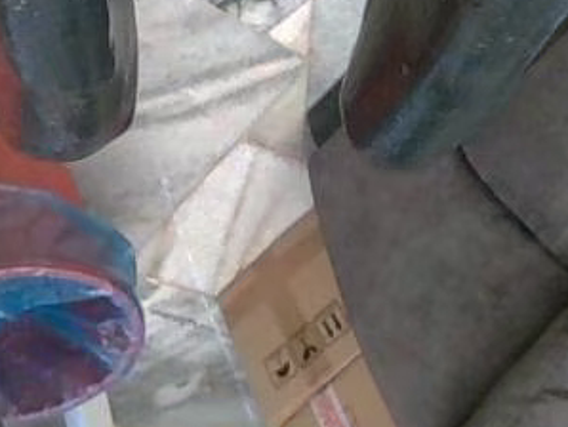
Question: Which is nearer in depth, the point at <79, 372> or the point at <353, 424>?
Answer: the point at <79, 372>

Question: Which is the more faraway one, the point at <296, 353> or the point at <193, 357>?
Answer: the point at <193, 357>

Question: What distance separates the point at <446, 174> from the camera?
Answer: 81.3 cm

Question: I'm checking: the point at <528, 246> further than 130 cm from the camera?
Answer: no

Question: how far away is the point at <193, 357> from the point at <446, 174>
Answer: 69.8 cm

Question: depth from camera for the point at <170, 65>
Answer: 88.3 cm

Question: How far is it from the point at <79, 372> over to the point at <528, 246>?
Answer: 49.2 cm

